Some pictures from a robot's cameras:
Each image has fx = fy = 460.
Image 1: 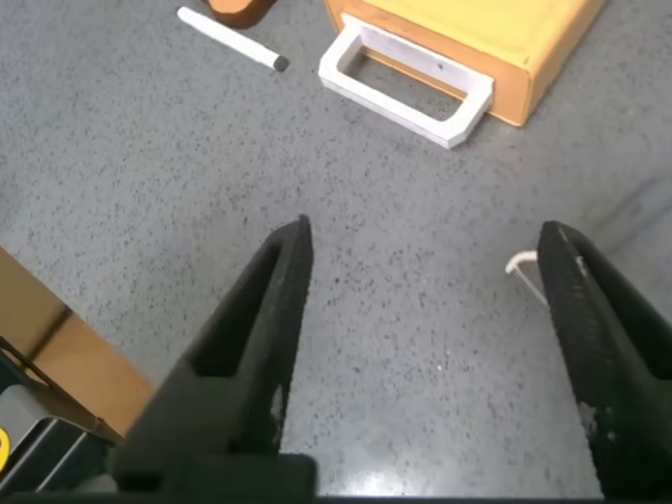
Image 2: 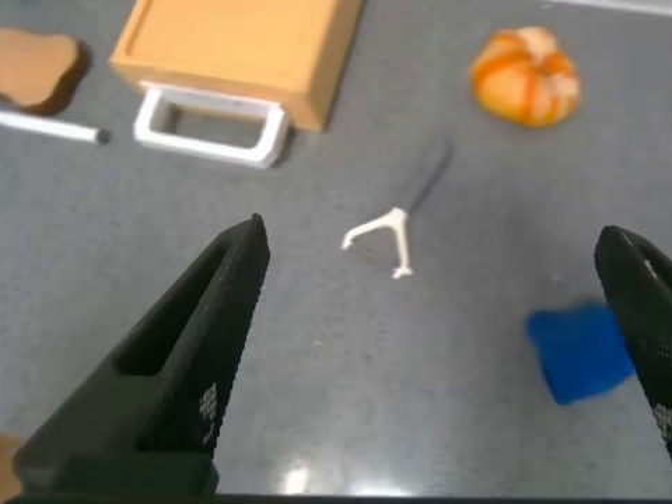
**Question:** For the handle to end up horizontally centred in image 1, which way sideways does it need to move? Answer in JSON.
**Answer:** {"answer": "left"}

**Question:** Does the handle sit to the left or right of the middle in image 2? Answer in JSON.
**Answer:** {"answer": "left"}

